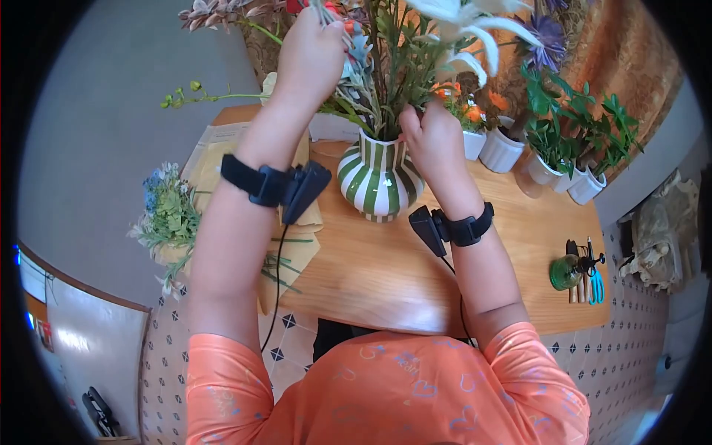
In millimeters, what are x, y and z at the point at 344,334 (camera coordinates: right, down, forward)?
(-63, 317, 575)

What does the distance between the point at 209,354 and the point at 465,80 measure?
1.245 meters

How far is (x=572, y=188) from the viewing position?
1.547 ft

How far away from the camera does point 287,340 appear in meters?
0.988

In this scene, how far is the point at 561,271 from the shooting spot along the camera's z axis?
366mm

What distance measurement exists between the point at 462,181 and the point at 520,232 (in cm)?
33.2

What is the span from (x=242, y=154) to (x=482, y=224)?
254 mm

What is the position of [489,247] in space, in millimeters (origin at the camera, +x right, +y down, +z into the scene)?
(146, 33, 245)

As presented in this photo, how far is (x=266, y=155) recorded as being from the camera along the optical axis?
16.7 centimetres

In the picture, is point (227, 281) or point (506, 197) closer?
point (227, 281)

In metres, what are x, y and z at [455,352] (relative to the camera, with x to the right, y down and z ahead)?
(0.108, 0.163, 0.233)

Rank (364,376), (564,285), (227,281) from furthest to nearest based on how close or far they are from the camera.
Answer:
(564,285), (364,376), (227,281)

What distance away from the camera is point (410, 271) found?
41.2cm

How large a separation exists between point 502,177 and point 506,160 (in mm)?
57

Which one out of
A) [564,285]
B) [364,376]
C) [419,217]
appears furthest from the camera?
[564,285]

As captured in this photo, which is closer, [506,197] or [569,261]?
[569,261]

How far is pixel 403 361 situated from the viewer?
241 millimetres

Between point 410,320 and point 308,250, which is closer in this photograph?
point 410,320

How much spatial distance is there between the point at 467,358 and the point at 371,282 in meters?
0.219

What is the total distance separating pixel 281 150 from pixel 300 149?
0.355m

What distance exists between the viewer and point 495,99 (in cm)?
37.9

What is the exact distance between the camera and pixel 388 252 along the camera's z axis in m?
0.424

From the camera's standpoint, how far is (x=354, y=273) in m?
0.405
